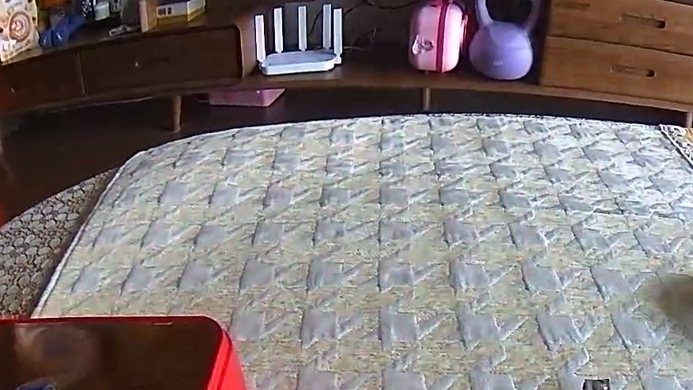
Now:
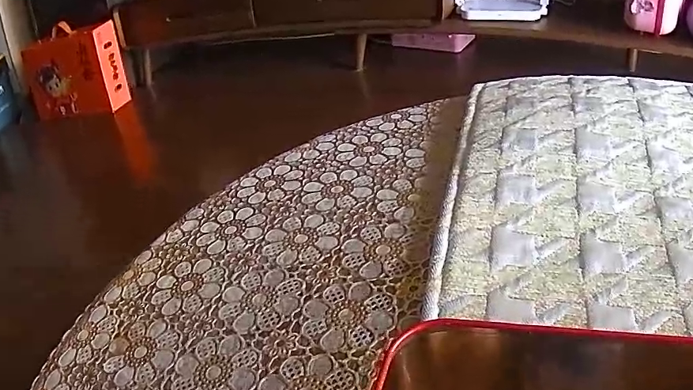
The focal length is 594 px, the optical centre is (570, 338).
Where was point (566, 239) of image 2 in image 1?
[124, 270]
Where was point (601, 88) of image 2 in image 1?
[209, 143]
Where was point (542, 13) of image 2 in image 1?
[336, 63]
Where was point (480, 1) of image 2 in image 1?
[282, 56]
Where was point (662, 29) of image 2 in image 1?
[444, 66]
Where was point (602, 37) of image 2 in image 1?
[393, 79]
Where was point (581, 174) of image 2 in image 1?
[157, 218]
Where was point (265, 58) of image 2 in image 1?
[99, 123]
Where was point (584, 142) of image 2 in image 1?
[170, 192]
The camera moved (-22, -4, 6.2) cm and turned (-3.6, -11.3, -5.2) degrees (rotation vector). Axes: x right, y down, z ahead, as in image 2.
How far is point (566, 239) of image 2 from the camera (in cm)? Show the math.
In image 1: (124, 270)
Lens distortion: too large to triangulate
Estimated depth ≈ 29.1 cm
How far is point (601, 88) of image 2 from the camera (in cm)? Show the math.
In image 1: (209, 143)
Lens distortion: too large to triangulate
Estimated depth ≈ 38.2 cm
